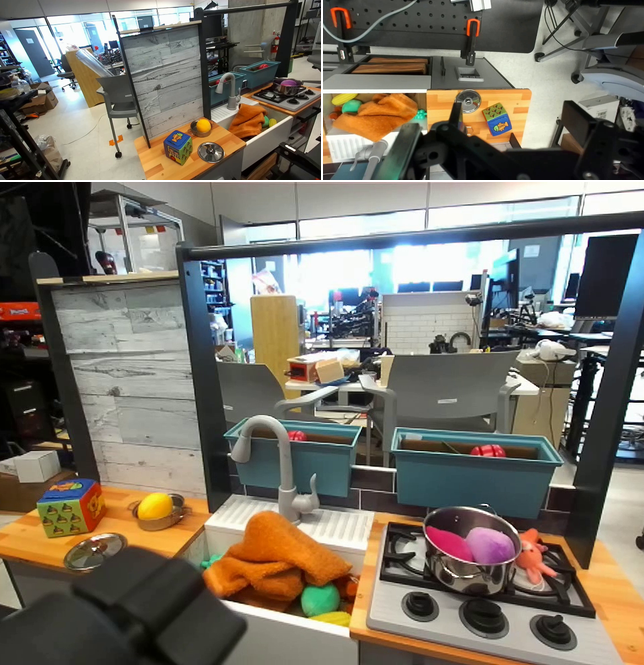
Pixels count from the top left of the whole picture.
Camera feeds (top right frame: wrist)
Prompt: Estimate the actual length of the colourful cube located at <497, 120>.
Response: Roughly 11.0 cm.

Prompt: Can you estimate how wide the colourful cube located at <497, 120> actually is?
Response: Best guess: 7.8 cm.

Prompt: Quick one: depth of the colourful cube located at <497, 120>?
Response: It's about 62.8 cm away.

